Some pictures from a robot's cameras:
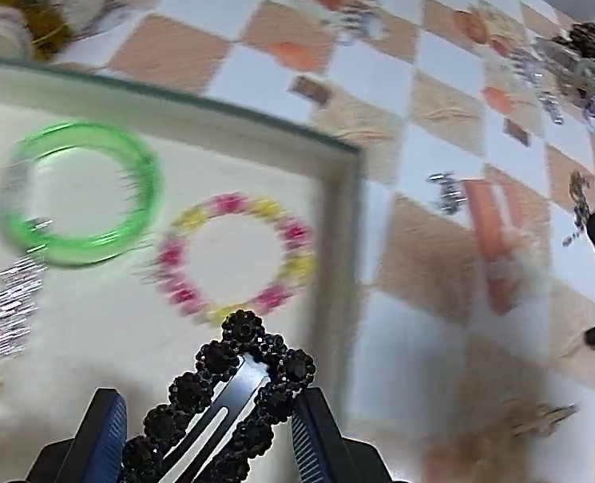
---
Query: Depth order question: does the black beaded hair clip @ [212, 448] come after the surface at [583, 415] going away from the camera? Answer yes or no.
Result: No
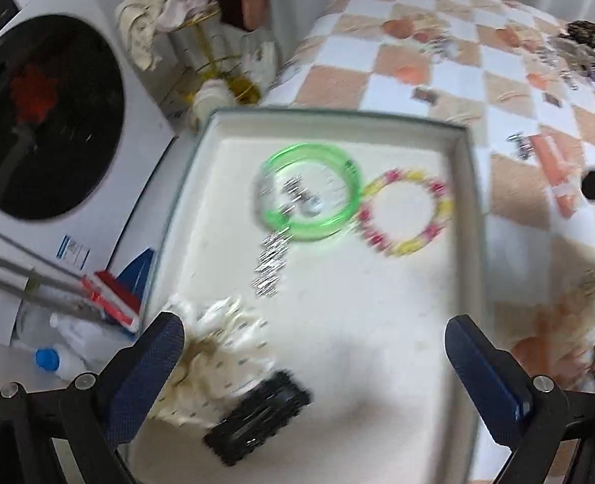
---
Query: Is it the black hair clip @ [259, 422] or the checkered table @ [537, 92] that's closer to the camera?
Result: Should be the black hair clip.
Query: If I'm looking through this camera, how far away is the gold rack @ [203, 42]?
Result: About 77.8 centimeters from the camera.
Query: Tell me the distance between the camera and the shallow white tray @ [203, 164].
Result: It's roughly 24.1 centimeters from the lens.
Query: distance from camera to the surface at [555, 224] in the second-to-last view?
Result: Roughly 33.2 centimeters from the viewpoint.
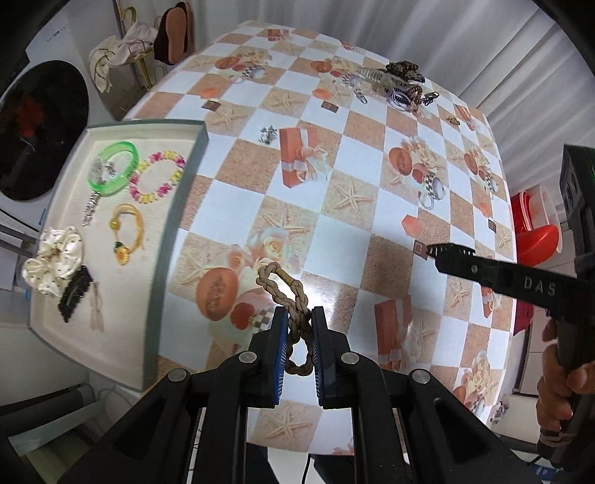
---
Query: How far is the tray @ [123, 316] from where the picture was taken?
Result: The depth is 18.4 centimeters.
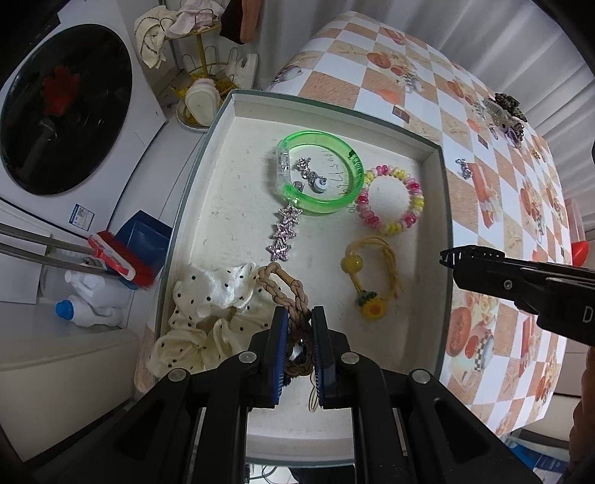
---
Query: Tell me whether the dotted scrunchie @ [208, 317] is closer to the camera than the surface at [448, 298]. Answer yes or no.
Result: Yes
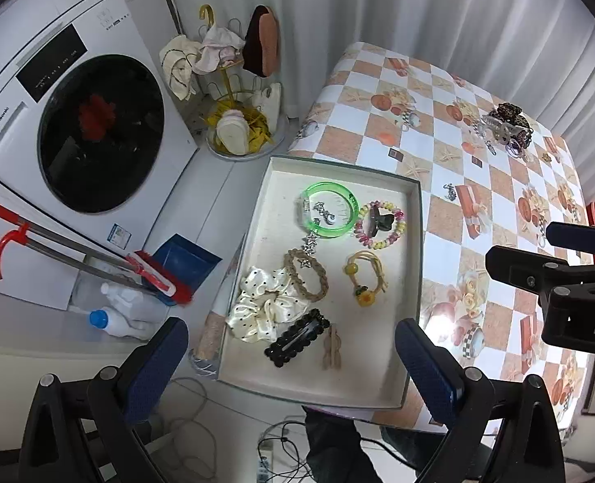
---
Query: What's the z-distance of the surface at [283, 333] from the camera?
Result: Depth: 27.8 centimeters.
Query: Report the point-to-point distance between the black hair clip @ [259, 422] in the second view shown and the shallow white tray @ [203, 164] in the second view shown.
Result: ~19.6 centimeters
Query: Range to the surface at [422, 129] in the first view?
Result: Somewhere near 33.0 centimeters.
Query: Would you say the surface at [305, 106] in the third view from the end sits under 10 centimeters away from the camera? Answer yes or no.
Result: No
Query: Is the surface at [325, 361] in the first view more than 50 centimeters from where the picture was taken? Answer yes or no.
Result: No
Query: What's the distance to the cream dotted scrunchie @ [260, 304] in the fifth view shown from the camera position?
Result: Maybe 27.7 centimeters.
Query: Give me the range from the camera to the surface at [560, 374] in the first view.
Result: Depth: 27.2 centimeters.
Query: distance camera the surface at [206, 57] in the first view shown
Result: I'd say 30.0 centimeters.
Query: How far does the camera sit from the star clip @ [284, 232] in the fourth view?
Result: Somewhere near 17.4 centimeters.
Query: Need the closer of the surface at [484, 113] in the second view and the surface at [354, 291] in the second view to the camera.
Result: Should be the surface at [354, 291] in the second view.
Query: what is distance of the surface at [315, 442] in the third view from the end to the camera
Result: It's 18.9 centimeters away.
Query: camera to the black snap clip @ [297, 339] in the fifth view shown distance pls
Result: Depth: 27.4 centimeters.
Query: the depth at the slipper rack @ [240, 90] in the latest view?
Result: Estimated at 102.8 centimeters.
